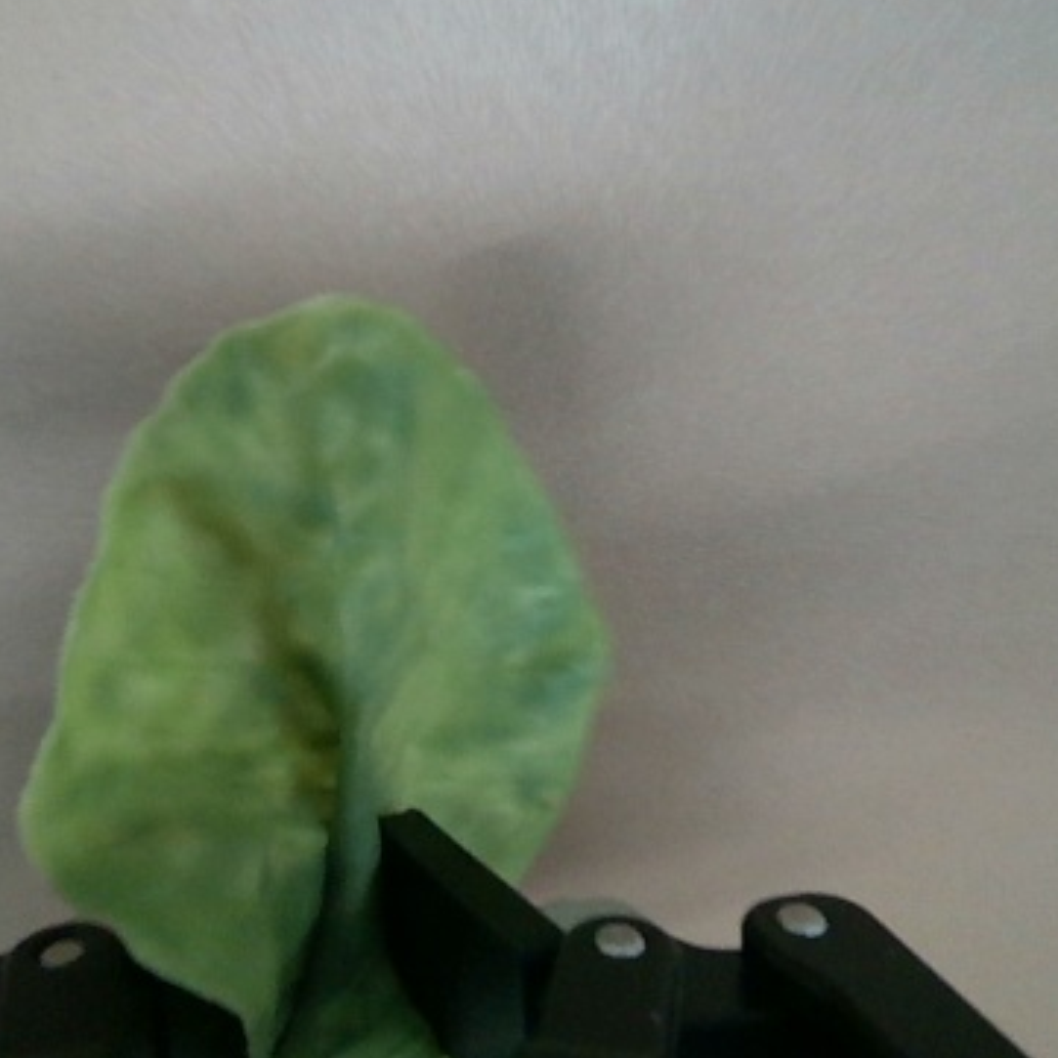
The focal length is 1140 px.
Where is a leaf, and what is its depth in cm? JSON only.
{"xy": [338, 628], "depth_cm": 14.0}
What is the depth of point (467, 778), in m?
0.145
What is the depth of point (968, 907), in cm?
20.3
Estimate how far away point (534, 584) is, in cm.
14.7
